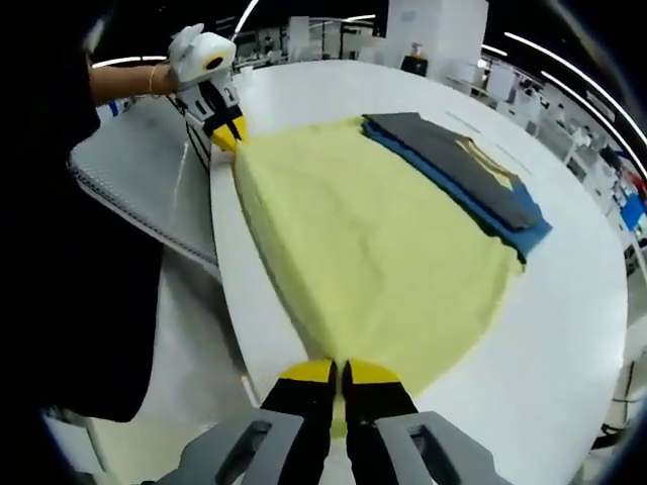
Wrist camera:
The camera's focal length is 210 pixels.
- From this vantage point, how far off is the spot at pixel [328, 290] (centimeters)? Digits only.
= 15.0
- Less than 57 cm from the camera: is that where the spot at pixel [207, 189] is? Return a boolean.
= true
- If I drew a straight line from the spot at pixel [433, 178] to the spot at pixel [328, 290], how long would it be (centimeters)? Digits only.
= 19.0
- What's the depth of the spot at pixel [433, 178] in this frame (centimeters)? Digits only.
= 22.8
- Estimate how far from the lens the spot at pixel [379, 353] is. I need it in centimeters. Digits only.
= 12.7
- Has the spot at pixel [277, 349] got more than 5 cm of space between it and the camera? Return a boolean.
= true
